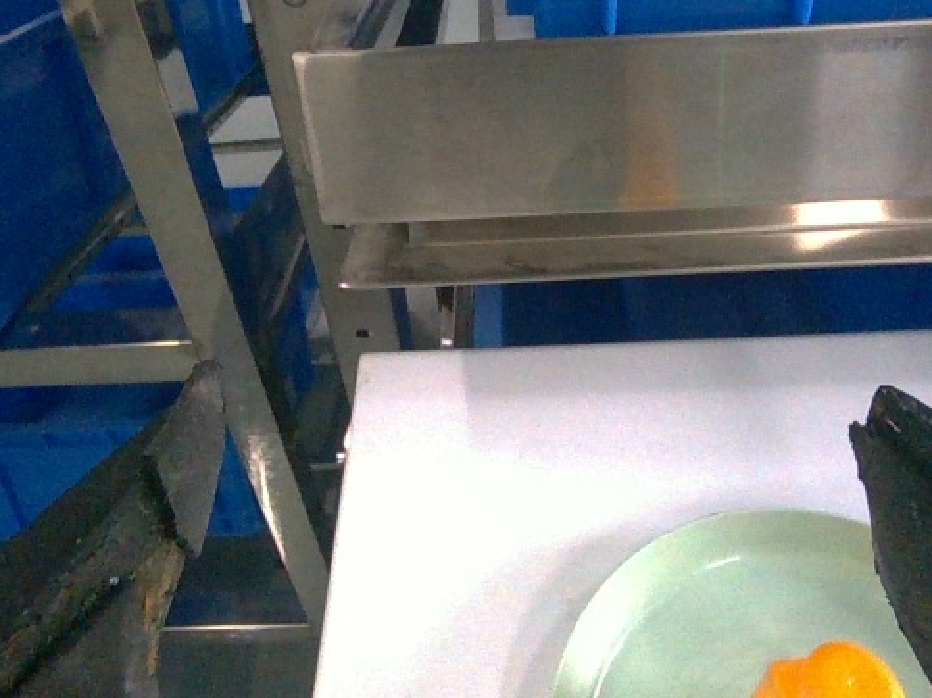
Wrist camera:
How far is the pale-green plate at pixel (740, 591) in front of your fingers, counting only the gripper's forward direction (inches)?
approx. 4.1 in
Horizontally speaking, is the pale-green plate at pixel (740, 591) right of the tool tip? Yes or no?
yes
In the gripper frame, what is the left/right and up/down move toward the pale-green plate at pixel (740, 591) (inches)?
3.8 in to the right, 7.3 in down
